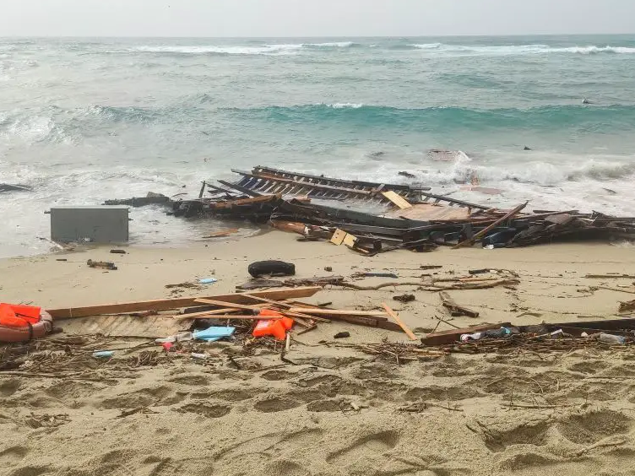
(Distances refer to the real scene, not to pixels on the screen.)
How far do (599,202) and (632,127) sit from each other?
12959 mm

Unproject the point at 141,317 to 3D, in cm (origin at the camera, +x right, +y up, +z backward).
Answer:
(-190, -87, -651)

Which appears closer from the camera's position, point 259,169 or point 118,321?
point 118,321

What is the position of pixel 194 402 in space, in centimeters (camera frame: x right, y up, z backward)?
(-92, -125, -451)

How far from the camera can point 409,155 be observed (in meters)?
20.1

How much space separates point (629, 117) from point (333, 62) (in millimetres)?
27511

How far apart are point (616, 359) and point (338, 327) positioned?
105 inches

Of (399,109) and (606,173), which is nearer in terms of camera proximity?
(606,173)

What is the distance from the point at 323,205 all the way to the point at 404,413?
310 inches

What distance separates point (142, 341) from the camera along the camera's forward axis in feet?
19.6

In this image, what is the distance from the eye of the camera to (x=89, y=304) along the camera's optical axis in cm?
731

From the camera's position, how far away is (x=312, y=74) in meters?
40.5

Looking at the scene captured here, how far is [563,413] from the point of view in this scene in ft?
13.5

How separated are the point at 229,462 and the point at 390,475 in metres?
1.01

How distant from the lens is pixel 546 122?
2532 cm

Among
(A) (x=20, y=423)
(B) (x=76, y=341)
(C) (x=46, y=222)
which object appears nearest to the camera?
(A) (x=20, y=423)

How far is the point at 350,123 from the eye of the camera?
25816mm

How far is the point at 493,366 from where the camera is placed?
195 inches

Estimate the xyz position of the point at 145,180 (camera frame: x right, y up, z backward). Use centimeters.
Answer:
(-478, 161, -1673)

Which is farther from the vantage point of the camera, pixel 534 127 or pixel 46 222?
pixel 534 127

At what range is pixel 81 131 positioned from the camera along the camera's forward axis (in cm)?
2302

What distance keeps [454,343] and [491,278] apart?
276cm

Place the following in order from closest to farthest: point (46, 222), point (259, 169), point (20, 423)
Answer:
point (20, 423) < point (46, 222) < point (259, 169)
